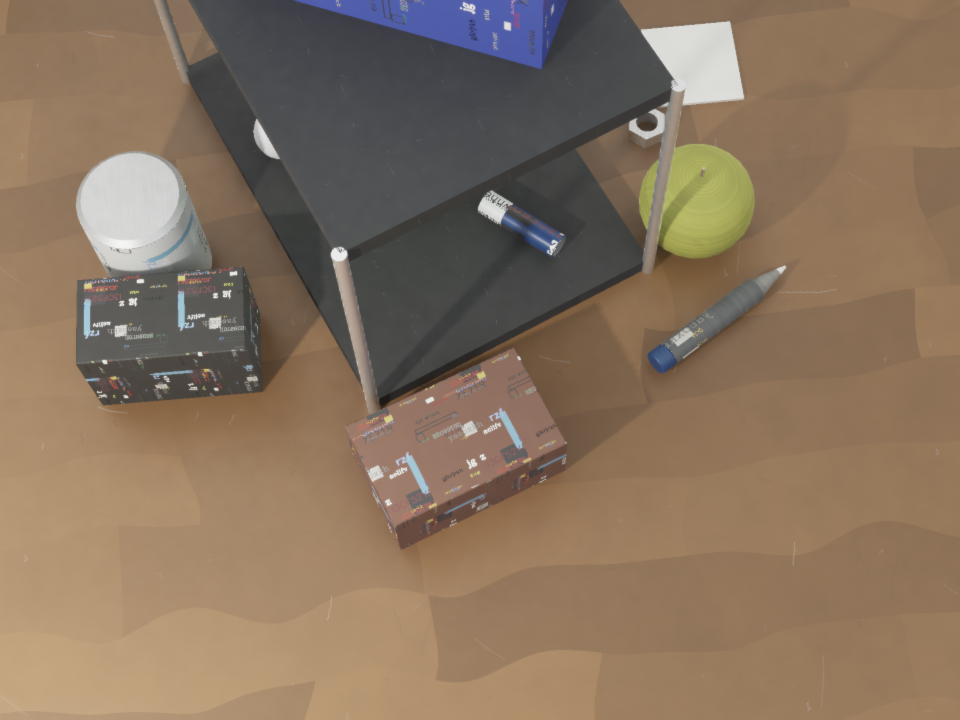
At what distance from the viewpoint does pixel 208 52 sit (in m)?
1.27

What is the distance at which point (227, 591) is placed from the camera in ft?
3.62

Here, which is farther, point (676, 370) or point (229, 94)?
point (229, 94)

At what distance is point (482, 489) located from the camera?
1077 mm

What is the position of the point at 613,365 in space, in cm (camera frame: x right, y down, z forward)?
(9.5, 0.4, 115.9)

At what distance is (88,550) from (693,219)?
473 mm

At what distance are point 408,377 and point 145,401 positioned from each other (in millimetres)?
187

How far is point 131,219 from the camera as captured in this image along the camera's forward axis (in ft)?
3.57

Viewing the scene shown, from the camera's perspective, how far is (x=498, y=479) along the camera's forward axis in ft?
3.53

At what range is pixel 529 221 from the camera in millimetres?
1167

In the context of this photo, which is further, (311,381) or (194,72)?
(194,72)

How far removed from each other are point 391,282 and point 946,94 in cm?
44.6

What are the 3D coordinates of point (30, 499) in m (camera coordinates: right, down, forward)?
(-0.311, 0.096, 1.130)

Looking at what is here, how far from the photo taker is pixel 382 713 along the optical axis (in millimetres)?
1069

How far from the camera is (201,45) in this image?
1.27 meters

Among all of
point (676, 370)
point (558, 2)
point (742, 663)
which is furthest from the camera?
point (676, 370)
